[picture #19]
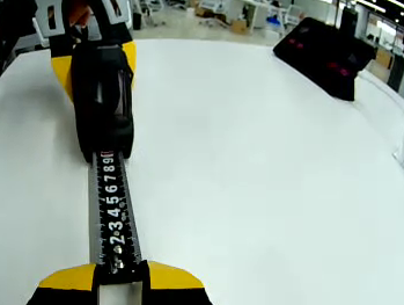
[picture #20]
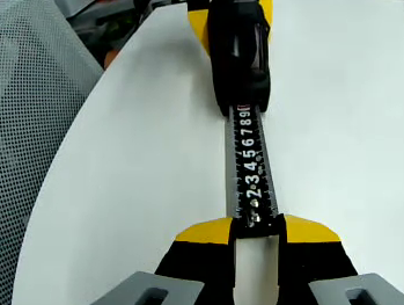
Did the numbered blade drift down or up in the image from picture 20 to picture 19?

Down.

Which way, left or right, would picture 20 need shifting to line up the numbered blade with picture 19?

Left.

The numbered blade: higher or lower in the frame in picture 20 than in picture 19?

Higher.

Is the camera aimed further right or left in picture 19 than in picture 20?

Right.

